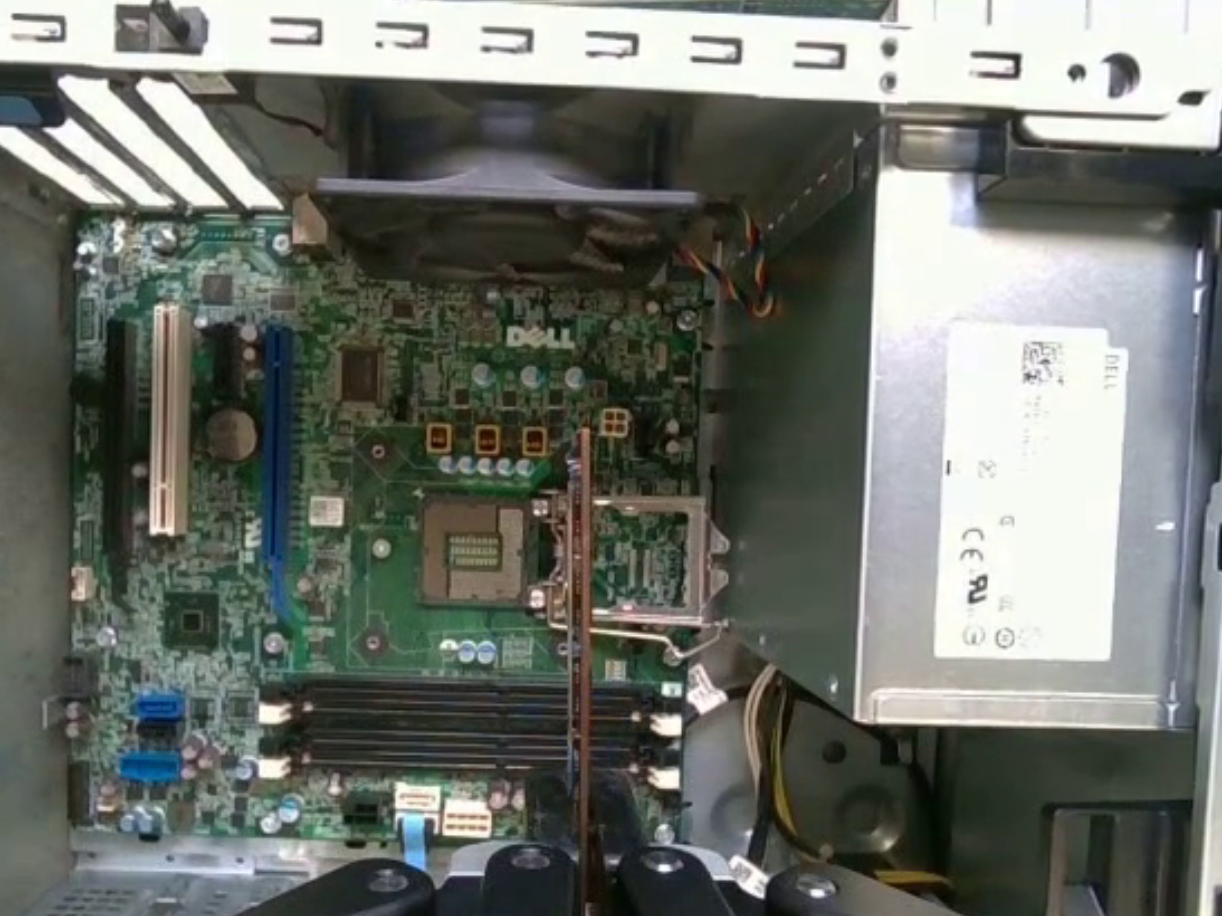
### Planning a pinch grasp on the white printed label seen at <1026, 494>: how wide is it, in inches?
1.7 inches

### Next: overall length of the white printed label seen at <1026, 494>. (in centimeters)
7.8 centimeters

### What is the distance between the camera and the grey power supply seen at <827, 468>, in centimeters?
22.9 centimeters

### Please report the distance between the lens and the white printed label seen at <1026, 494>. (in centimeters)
20.6 centimeters

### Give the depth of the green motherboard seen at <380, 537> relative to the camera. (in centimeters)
34.8 centimeters

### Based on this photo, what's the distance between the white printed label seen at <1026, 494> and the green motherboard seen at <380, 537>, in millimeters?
224 millimeters

